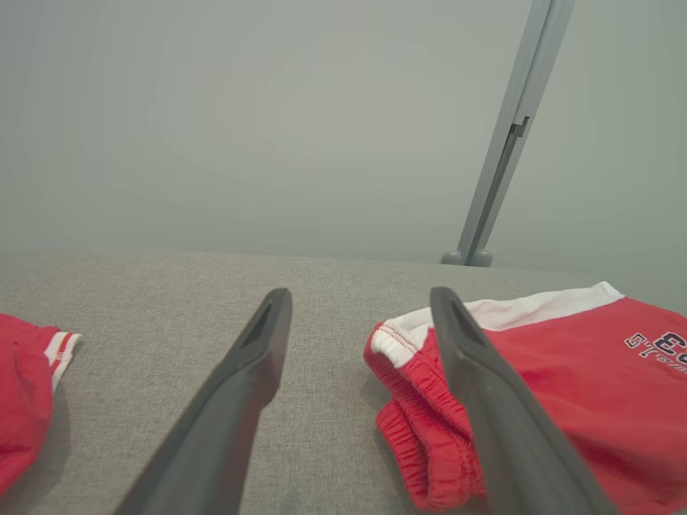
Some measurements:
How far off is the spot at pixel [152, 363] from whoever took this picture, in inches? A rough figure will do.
9 inches.
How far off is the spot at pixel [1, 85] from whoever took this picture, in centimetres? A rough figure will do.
51 centimetres.
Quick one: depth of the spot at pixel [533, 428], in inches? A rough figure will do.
2 inches.
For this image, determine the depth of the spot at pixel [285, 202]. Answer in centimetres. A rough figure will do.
63 centimetres.
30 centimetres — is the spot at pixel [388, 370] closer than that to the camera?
Yes.
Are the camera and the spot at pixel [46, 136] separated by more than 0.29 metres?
Yes.
